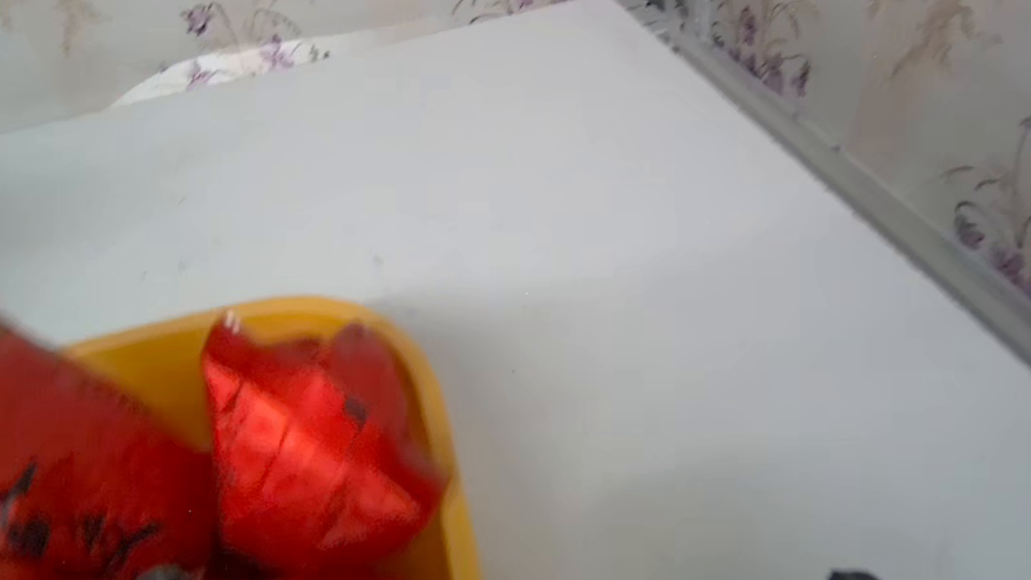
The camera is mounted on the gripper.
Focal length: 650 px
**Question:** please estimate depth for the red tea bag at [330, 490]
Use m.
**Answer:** 0.13 meters.

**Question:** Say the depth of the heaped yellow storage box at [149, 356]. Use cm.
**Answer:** 16 centimeters.

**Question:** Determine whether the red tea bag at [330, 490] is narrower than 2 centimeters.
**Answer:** No.

